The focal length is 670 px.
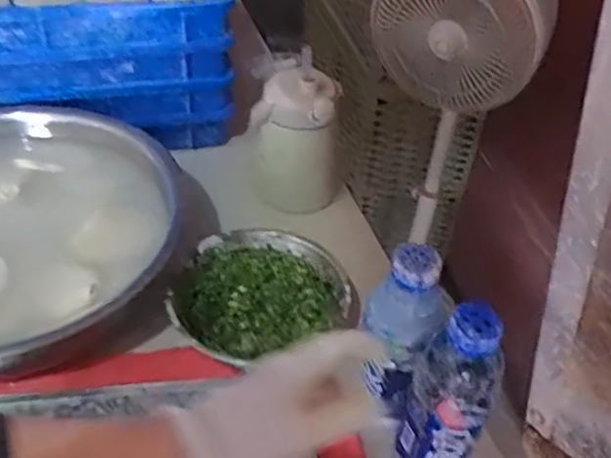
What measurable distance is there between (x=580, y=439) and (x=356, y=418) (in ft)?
0.707

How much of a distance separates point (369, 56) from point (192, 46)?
0.612 m

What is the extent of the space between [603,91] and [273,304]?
446 millimetres

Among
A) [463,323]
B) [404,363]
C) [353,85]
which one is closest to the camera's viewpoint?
[463,323]

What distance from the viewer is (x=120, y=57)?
2.795ft

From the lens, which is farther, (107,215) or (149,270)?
(107,215)

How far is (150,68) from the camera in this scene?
87.8cm

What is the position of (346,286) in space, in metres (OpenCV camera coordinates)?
(0.044, 0.061, 0.720)

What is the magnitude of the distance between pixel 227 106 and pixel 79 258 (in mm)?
337

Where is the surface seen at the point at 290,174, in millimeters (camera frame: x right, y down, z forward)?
(-19, -72, 894)

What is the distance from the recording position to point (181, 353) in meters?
0.725

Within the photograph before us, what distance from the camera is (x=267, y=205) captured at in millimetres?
934

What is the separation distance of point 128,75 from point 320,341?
0.552 metres

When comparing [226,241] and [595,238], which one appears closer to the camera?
[595,238]

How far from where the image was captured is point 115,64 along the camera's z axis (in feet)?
2.825

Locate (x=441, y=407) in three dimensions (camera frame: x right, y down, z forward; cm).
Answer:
(10.9, 14.3, 53.7)

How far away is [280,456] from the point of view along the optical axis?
42.5 centimetres

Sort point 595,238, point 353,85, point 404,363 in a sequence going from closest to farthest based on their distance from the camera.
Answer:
1. point 595,238
2. point 404,363
3. point 353,85

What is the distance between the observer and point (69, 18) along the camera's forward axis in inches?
31.33

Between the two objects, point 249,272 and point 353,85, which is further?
point 353,85

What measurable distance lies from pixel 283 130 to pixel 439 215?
0.956 metres

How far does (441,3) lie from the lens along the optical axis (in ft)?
2.955

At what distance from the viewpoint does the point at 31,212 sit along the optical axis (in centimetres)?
77.6
